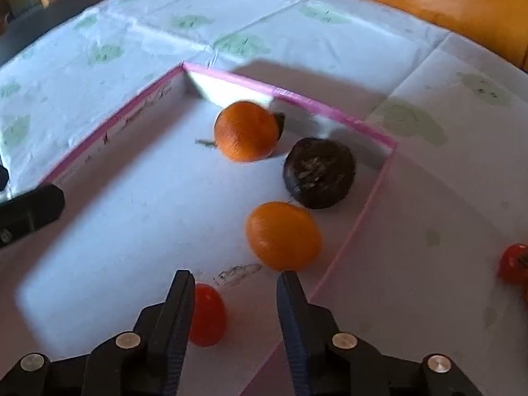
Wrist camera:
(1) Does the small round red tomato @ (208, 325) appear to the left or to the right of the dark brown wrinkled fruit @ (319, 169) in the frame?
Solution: Left.
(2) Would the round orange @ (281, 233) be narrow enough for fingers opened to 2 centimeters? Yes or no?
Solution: No.
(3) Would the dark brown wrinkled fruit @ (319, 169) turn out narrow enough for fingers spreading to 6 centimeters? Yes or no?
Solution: Yes.
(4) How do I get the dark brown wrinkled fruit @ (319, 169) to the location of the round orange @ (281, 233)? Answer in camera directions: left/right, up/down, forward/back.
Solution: Left by 2.5 centimeters; down by 3.3 centimeters; back by 2.3 centimeters.
